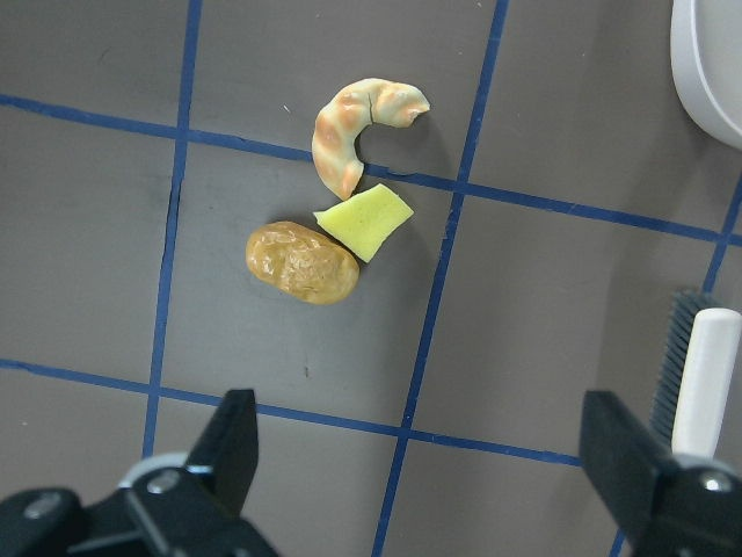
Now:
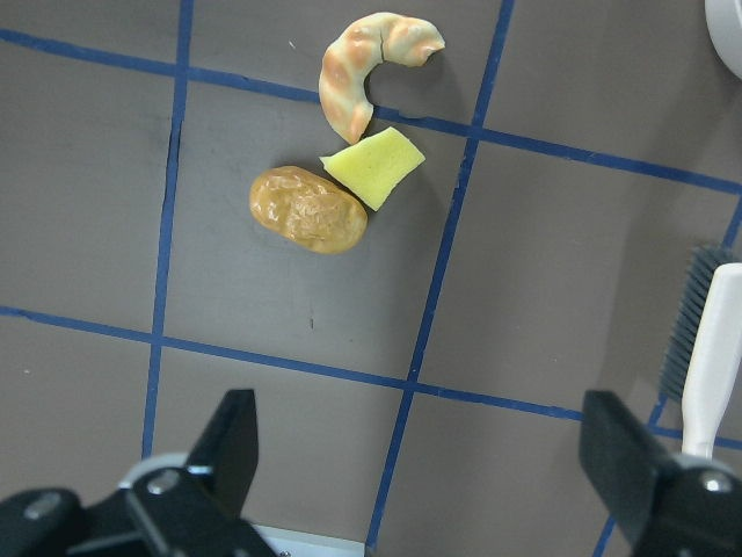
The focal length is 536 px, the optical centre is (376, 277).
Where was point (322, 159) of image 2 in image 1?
[316, 214]
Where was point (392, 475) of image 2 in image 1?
[388, 524]
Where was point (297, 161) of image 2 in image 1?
[292, 217]
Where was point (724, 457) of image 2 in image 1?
hidden
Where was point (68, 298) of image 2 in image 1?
[68, 351]
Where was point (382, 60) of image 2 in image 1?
[371, 122]
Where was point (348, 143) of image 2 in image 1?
[340, 199]
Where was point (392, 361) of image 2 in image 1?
[386, 408]
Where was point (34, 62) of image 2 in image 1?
[42, 126]
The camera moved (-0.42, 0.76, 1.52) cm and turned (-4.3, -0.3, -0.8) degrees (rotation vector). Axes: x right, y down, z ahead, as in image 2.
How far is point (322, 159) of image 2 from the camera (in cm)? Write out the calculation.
Same point in image 1: (316, 214)
Lens distortion: small
With the camera's turn undone = (316, 214) rotated by (4.3, 0.3, 0.8) degrees = (319, 172)
Parallax in y = 172 - 159 = 13 px
Pixels from centre = 172 - 277 = -105 px
Depth = (focal length × move down - pixels from centre × move ahead) / parallax = (536 × 0.76 - (-105) × 1.52) / 13 = (407.36 - (-159.6)) / 13 = 566.96 / 13 = 43.6 cm
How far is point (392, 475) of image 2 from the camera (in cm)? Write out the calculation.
Same point in image 1: (388, 524)
Lens distortion: small
With the camera's turn undone = (388, 524) rotated by (4.3, 0.3, 0.8) degrees = (387, 477)
Parallax in x = 387 - 392 = -5 px, too small to triangulate
Depth by eye ≈ 50.8 cm
